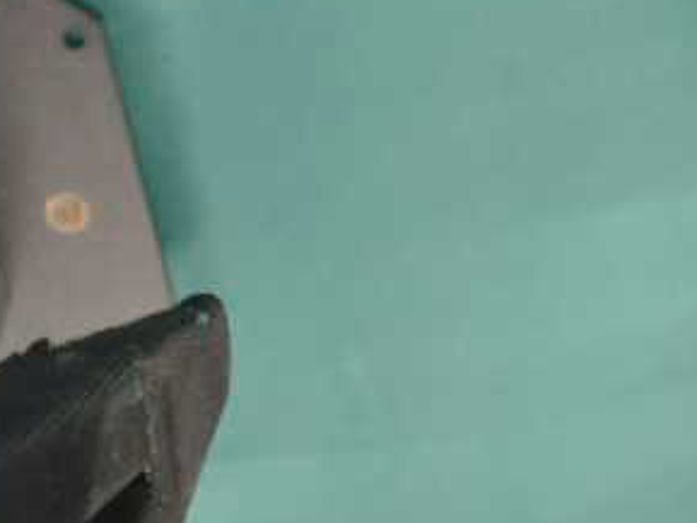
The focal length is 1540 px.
- What is the depth value of point (449, 85) (cm)? No need to be exact.
- 41 centimetres
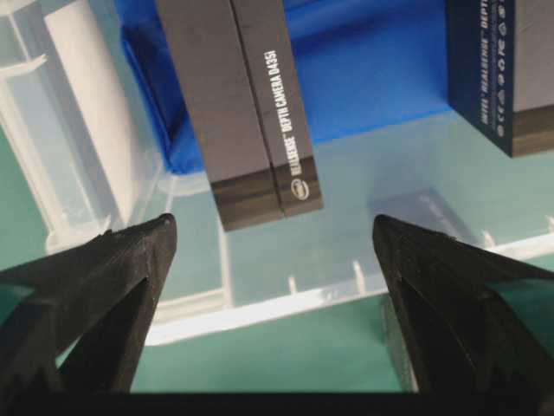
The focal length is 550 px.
- What is the depth value of point (20, 296) (cm)? No need to be exact.
- 10 centimetres
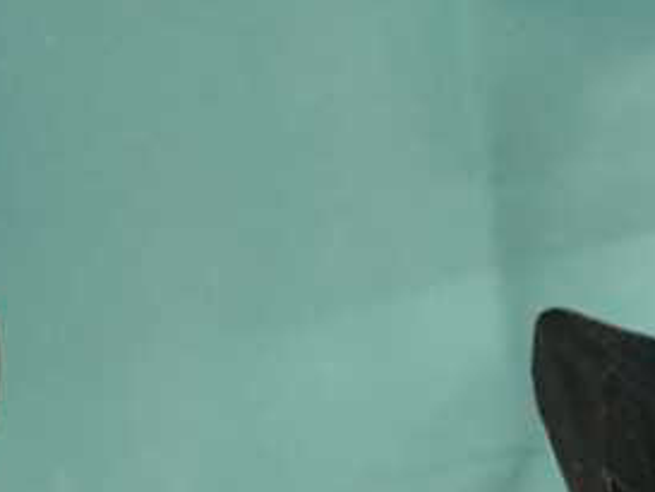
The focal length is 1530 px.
- What is the depth value of point (613, 109) (cm)? No need to be exact.
- 43 centimetres
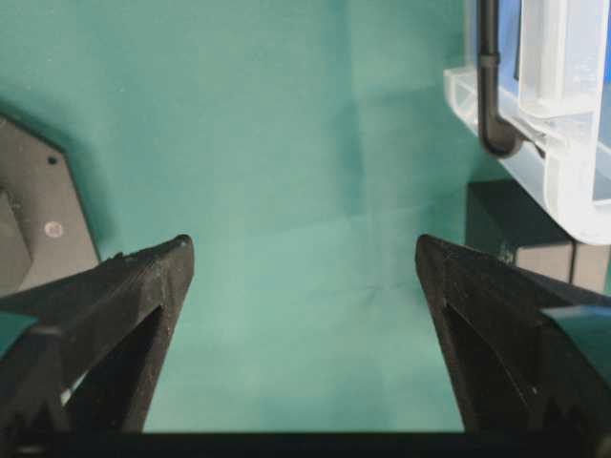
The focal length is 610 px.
- What is the depth value of point (408, 77) (cm)? No need to be exact.
- 37 centimetres
